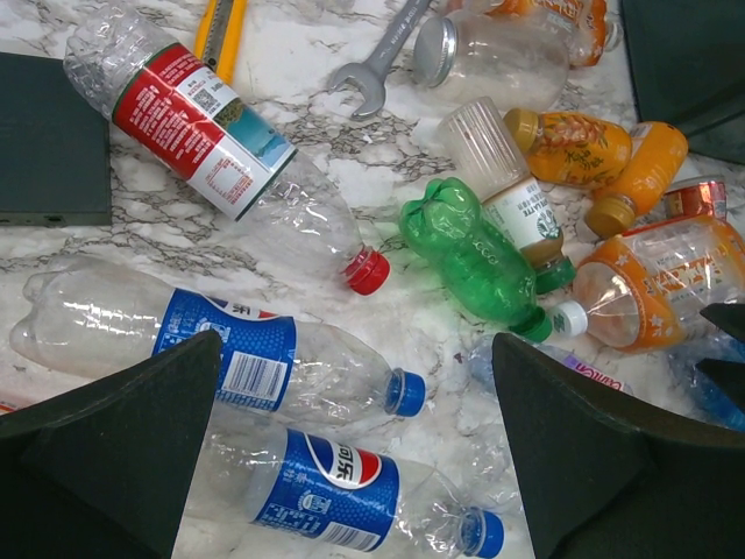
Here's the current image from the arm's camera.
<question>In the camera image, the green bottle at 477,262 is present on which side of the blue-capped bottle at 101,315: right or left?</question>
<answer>right</answer>
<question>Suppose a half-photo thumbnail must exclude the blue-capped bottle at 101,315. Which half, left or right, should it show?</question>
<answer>right</answer>
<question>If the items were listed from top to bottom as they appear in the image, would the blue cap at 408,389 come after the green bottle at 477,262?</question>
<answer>yes</answer>
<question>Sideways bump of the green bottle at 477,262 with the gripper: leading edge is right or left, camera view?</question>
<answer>right</answer>
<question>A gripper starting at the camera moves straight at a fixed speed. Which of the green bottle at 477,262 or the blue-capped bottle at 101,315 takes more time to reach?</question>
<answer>the green bottle</answer>
